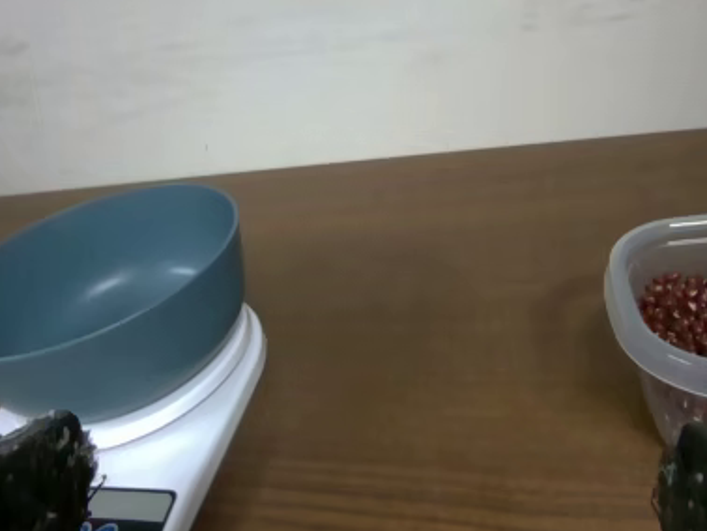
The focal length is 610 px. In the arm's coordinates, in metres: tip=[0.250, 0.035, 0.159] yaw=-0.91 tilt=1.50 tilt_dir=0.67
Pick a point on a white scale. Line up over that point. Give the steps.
White scale: at (161, 444)
Where the gripper would land: below the image
Error right in the image: about -0.144 m
Error up in the image: about 0.151 m
Image right, in the arm's axes = (cos(yaw), sin(yaw)) = (cos(-0.91), sin(-0.91)) = (0.614, -0.790)
Image up, in the arm's axes = (-sin(yaw), cos(yaw)) = (0.790, 0.614)
Move = error right * image right + error up * image up = -0.144 * (0.614, -0.790) + 0.151 * (0.790, 0.614) = (0.031, 0.206) m
New position = tip + move = (0.250, 0.035) + (0.031, 0.206) = (0.281, 0.241) m
Distance to move = sqrt(0.031^2 + 0.206^2) = 0.208 m
Lined up already (within 0.02 m)? 0.208 >= 0.02, so no
